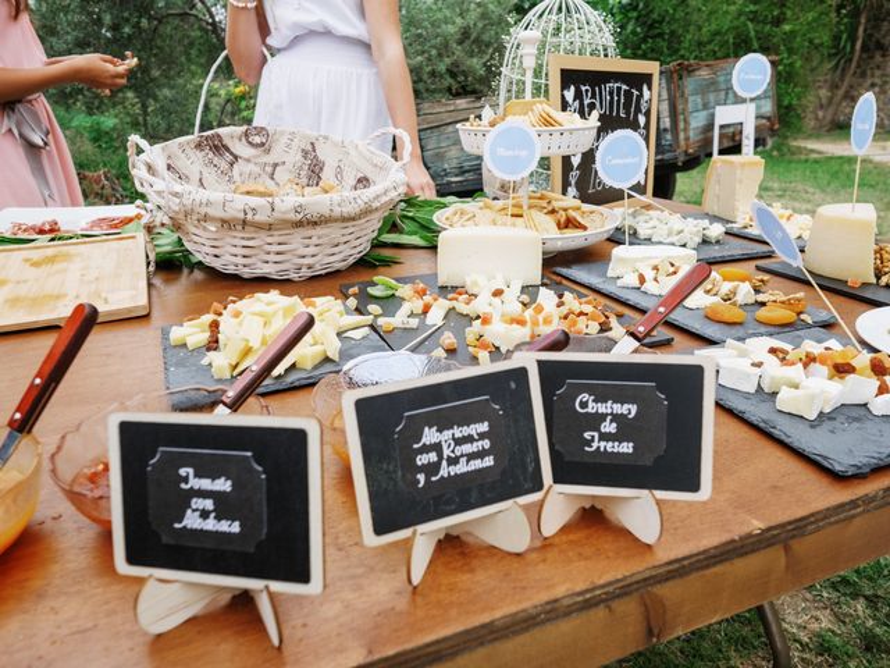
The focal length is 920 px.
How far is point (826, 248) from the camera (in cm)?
124.8
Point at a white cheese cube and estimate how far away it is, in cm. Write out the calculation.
Position in the image: (488, 255)
Edge pixels: (438, 255), (541, 255)
Size in pixels = 541 − 438 = 103 px
Real size ≈ 13.5 cm
Depth = focal length × real size ÷ size in pixels = 920 × 13.5 ÷ 103 = 120.6 cm
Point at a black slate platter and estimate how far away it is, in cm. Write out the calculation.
Position in the image: (451, 319)
Edge pixels: (340, 288), (670, 338)
Size in pixels = √((670 − 340)² + (338 − 288)²) = 334 px
Real size ≈ 38.6 cm
Depth = focal length × real size ÷ size in pixels = 920 × 38.6 ÷ 334 = 106.3 cm
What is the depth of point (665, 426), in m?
0.724
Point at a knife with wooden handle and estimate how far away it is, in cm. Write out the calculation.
Position in the image: (266, 363)
Edge pixels: (219, 414), (310, 313)
Size in pixels = √((310 − 219)² + (414 − 313)²) = 136 px
Real size ≈ 11.0 cm
Depth = focal length × real size ÷ size in pixels = 920 × 11.0 ÷ 136 = 74.4 cm
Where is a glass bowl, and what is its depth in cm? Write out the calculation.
Position in the image: (92, 446)
Edge pixels: (56, 482), (223, 387)
Size in pixels = √((223 − 56)² + (482 − 387)²) = 192 px
Real size ≈ 16.0 cm
Depth = focal length × real size ÷ size in pixels = 920 × 16.0 ÷ 192 = 76.7 cm
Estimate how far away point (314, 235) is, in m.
1.201
